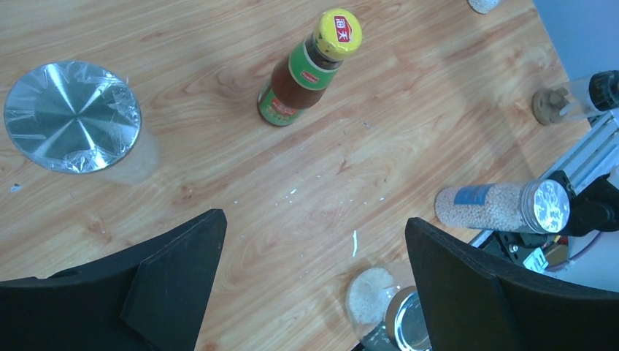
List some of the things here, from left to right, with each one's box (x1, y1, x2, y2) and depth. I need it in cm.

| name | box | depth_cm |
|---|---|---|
| silver-lidded plastic container | [4, 61, 159, 184] | 18.4 |
| brown sauce bottle | [258, 9, 362, 127] | 26.1 |
| clear jar with silver lid | [346, 262, 431, 351] | 35.5 |
| clear bottle with black cap | [532, 70, 619, 125] | 47.2 |

